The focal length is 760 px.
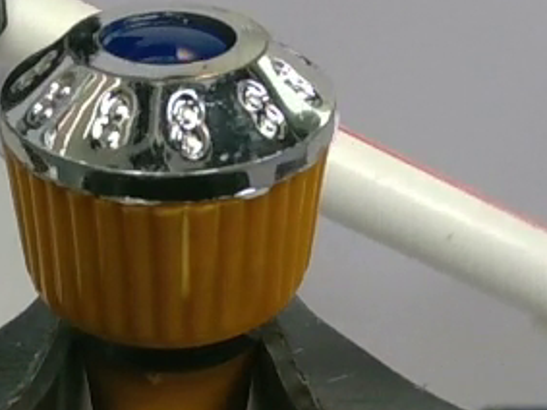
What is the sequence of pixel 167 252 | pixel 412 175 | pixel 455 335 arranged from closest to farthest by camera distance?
pixel 167 252, pixel 412 175, pixel 455 335

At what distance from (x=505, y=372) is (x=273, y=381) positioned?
66.0 cm

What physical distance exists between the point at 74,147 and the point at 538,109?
63.1cm

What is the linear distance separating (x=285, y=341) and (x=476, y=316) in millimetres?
641

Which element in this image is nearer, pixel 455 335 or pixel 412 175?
pixel 412 175

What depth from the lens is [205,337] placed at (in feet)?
0.310

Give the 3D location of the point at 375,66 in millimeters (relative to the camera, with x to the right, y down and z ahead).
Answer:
(94, -131, 728)

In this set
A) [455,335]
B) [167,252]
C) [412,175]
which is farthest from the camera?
[455,335]

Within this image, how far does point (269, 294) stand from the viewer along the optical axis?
0.317ft

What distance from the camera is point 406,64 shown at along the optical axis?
713 mm

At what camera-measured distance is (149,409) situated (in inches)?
4.01

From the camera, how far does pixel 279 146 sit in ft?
0.282

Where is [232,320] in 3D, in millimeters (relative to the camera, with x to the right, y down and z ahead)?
(-5, 14, 95)

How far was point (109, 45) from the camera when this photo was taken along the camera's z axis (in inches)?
3.83

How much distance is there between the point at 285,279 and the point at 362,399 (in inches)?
0.86

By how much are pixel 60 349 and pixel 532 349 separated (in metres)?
0.652

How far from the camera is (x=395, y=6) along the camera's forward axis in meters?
0.711

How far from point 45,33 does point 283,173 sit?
0.118 meters

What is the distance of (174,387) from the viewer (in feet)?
0.331

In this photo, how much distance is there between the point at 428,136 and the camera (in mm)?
713

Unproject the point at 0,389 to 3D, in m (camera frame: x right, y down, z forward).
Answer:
(-0.029, 0.020, 0.079)

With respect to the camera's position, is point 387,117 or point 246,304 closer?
point 246,304
